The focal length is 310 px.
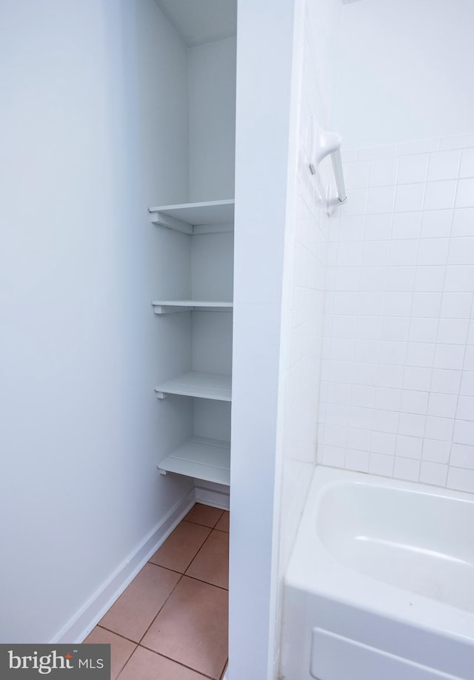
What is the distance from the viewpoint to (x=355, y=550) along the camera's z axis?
1444mm

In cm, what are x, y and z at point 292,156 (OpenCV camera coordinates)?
(12, -41, 70)

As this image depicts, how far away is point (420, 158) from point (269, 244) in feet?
3.54

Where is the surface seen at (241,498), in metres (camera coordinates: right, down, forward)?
(0.01, 0.43, 0.84)

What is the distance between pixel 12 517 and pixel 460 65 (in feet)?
7.52

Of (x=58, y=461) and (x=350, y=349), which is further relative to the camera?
(x=350, y=349)

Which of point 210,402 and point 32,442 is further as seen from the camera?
point 210,402

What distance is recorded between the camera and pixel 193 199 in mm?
1741

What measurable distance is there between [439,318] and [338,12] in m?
1.36

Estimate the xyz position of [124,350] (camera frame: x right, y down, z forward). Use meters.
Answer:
(-0.48, 0.04, 1.32)

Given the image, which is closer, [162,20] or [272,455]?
[272,455]

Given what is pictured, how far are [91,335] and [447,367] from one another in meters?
1.51

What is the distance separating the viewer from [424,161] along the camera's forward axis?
1314 millimetres

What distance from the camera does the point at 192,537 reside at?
1708 mm

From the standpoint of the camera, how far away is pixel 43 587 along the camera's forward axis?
1.02 m

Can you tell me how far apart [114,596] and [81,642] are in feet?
0.61

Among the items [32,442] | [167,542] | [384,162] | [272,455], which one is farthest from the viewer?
[167,542]

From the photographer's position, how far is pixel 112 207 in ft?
3.96

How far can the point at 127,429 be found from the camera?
53.9 inches

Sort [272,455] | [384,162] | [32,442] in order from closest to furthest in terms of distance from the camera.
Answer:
[272,455] < [32,442] < [384,162]

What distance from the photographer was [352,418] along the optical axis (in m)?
1.56

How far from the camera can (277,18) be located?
2.12 feet

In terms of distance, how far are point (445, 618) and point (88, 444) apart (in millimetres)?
1245
